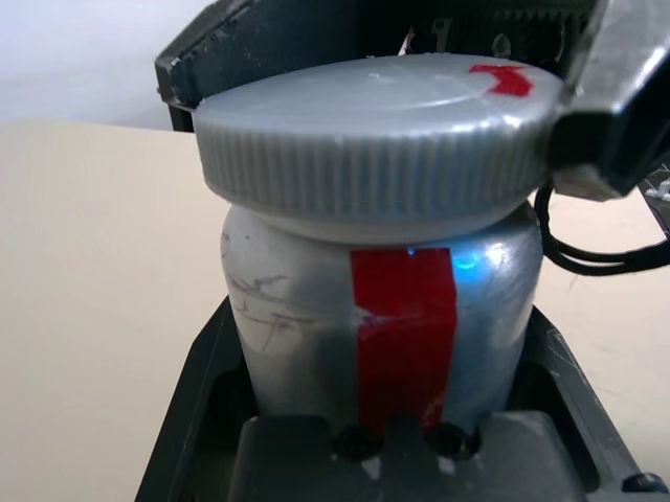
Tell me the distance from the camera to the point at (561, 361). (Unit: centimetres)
7.7

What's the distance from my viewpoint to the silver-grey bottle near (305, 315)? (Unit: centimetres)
6.2

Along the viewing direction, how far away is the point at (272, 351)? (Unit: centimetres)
6.9

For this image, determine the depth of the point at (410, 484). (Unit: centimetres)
5.3

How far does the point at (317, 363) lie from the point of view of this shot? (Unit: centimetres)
6.5

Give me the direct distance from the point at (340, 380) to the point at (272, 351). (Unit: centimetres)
1.2

